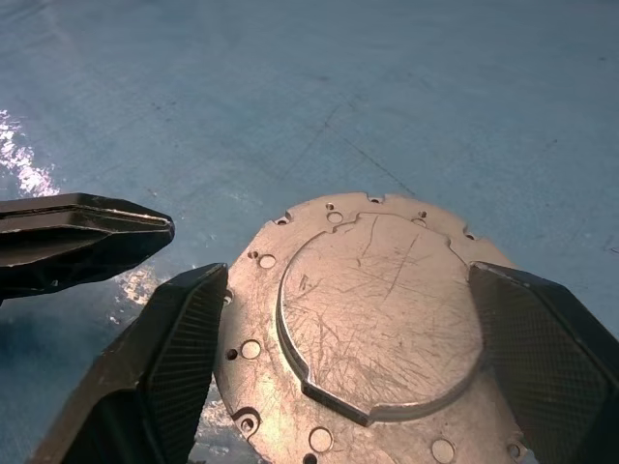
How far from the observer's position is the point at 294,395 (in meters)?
0.087

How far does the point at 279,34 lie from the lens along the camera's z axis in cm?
32.5

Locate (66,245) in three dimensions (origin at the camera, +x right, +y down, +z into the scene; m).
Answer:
(-0.077, 0.004, 0.121)

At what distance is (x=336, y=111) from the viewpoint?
24.7 cm

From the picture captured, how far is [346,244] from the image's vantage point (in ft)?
0.364

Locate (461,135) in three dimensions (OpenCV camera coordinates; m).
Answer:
(0.091, -0.056, 0.223)

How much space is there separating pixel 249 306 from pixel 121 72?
11.30 inches

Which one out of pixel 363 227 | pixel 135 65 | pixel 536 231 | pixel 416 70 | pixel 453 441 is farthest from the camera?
pixel 135 65

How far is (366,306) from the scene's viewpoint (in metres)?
0.096

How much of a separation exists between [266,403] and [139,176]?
0.178 metres

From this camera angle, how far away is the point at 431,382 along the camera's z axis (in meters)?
0.083

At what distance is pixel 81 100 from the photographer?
0.284 metres

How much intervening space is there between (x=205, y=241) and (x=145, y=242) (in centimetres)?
5.6

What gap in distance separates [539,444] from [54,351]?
0.170 meters

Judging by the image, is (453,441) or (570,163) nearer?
(453,441)

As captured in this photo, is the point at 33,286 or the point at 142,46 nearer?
the point at 33,286

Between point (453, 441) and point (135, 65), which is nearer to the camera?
point (453, 441)

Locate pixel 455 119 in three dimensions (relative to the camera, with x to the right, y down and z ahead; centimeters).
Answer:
(9.1, -6.9, 23.3)

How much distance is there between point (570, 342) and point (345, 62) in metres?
0.265

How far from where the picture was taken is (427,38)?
0.982 ft

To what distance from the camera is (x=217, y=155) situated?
22.9 cm

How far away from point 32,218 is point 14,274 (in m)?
0.018

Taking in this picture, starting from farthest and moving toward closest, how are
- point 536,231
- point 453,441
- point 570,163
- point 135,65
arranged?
point 135,65, point 570,163, point 536,231, point 453,441
